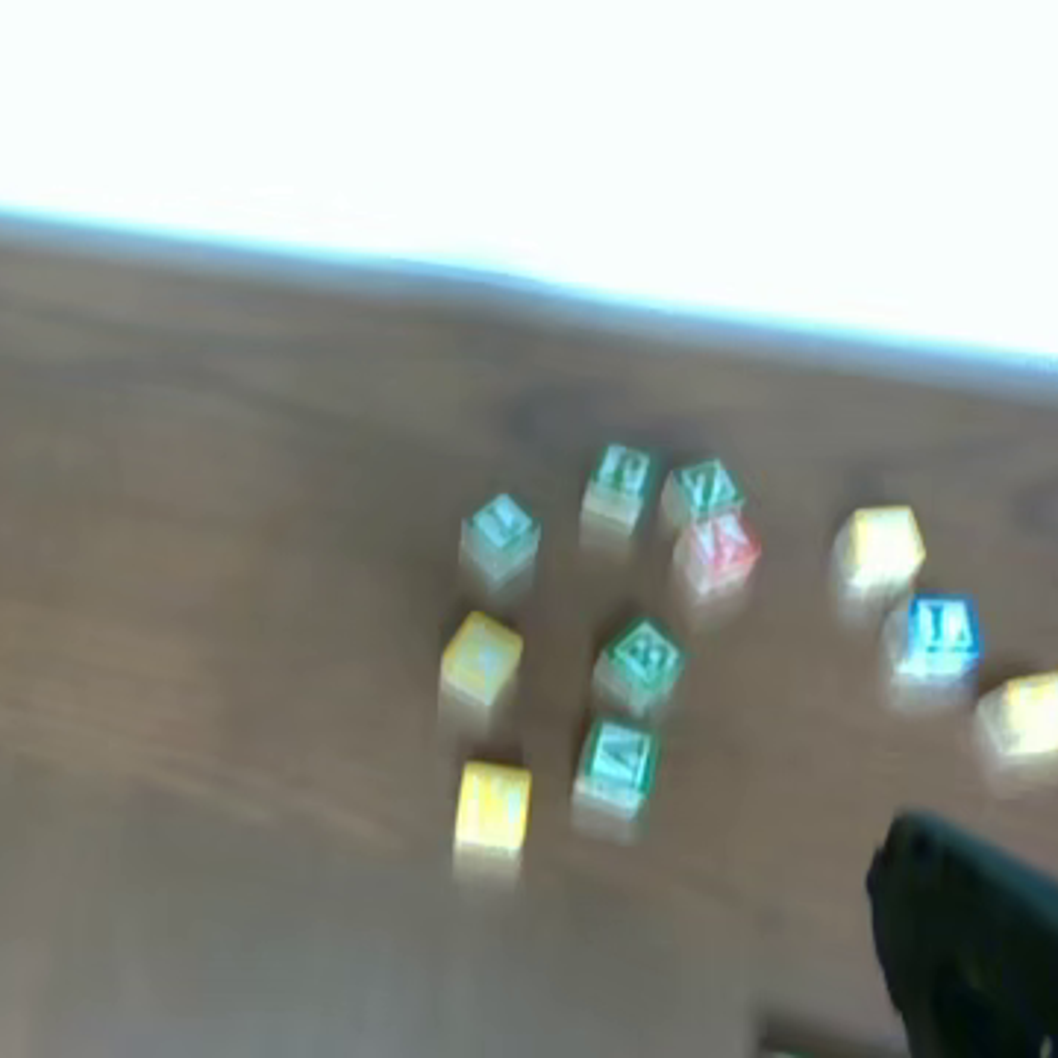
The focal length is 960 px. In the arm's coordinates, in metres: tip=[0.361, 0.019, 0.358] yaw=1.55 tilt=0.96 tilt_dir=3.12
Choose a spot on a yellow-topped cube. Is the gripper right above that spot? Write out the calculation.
Yellow-topped cube: at (492, 803)
Going straight down, the gripper lands at: (397, 1010)
Error right in the picture ~ 0.041 m
Error up in the picture ~ 0.082 m
Picture right, in the arm's axes = (cos(yaw), sin(yaw)) = (cos(1.55), sin(1.55)) = (0.021, 1.000)
Picture up, in the arm's axes = (-sin(yaw), cos(yaw)) = (-1.000, 0.021)
Move = error right * picture right + error up * picture up = 0.041 * (0.021, 1.000) + 0.082 * (-1.000, 0.021) = (-0.081, 0.043) m
Goal = tip + move = (0.361, 0.019) + (-0.081, 0.043) = (0.280, 0.062) m
Length of the move = sqrt((-0.081)**2 + 0.043**2) = 0.092 m
Lined up (within 0.02 m)? 0.092 >= 0.02, so no
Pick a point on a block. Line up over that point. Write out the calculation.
Block: at (642, 659)
Going straight down, the gripper lands at: (397, 1010)
Error right in the picture ~ 0.115 m
Error up in the picture ~ 0.149 m
Picture right, in the arm's axes = (cos(yaw), sin(yaw)) = (cos(1.55), sin(1.55)) = (0.021, 1.000)
Picture up, in the arm's axes = (-sin(yaw), cos(yaw)) = (-1.000, 0.021)
Move = error right * picture right + error up * picture up = 0.115 * (0.021, 1.000) + 0.149 * (-1.000, 0.021) = (-0.147, 0.118) m
Goal = tip + move = (0.361, 0.019) + (-0.147, 0.118) = (0.214, 0.137) m
Length of the move = sqrt((-0.147)**2 + 0.118**2) = 0.189 m
Lined up to begin with (within 0.02 m)? 0.189 >= 0.02, so no
